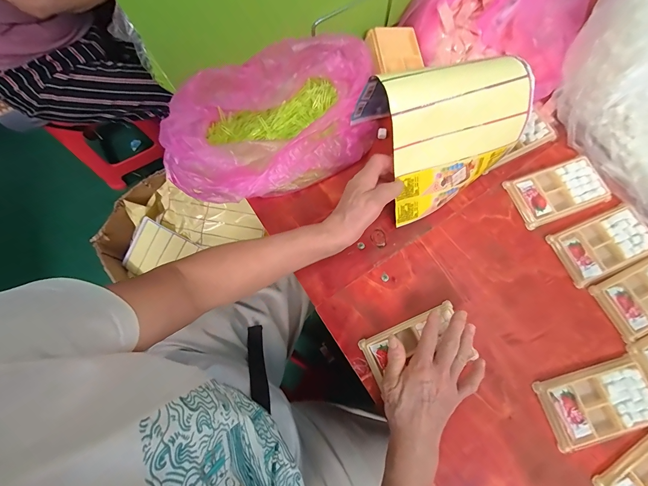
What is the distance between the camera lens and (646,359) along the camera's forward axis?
1.264 feet

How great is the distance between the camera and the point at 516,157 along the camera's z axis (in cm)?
47.1

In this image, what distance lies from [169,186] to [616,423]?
1.078 m

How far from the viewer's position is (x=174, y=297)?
1.049 ft

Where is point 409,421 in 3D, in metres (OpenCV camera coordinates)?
(0.095, 0.198, 0.332)

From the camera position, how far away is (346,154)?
1.506 feet

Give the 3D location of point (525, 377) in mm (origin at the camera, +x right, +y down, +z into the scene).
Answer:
(265, 177, 393)

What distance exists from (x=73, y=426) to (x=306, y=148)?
14.98 inches

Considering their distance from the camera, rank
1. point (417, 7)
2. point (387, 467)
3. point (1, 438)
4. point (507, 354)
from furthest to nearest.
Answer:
1. point (417, 7)
2. point (507, 354)
3. point (387, 467)
4. point (1, 438)

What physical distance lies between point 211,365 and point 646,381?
1.862 ft

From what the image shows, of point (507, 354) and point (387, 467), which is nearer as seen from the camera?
point (387, 467)

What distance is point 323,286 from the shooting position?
42.7 centimetres

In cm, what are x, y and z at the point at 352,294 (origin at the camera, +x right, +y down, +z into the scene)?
(4.1, 7.3, 42.5)

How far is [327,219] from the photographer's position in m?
0.373

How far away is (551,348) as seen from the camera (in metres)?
0.400

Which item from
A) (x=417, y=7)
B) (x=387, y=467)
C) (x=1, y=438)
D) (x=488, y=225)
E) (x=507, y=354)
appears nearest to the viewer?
(x=1, y=438)

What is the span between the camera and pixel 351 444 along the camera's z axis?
499 mm

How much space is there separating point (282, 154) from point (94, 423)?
0.348 m

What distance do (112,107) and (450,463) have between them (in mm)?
1063

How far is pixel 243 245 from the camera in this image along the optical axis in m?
0.366

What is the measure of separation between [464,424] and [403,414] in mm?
101

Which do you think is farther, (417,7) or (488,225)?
(417,7)

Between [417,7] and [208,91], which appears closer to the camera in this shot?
[208,91]
